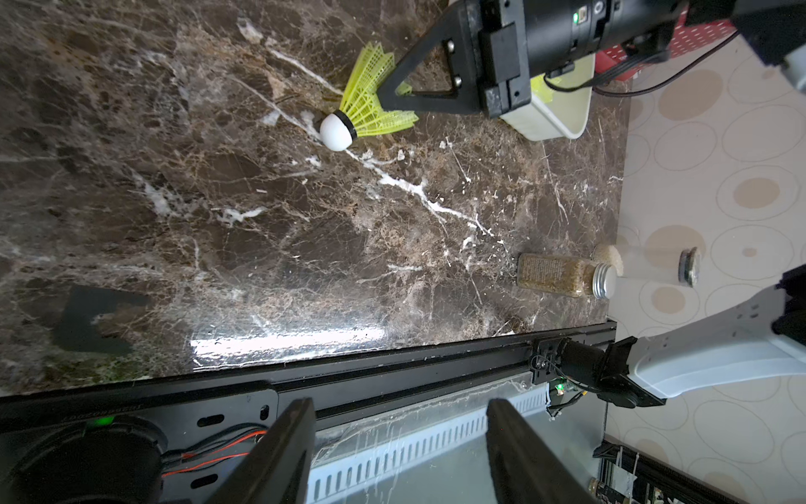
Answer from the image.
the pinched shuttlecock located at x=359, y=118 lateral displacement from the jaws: left 32 millimetres
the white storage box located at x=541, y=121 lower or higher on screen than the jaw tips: higher
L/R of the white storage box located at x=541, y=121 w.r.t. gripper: right
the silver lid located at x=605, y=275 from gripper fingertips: 362 millimetres
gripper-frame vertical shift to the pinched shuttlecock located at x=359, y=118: up 75 millimetres
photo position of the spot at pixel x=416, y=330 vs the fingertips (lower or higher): higher
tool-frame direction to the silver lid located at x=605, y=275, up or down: down
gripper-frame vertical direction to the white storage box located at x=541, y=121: up
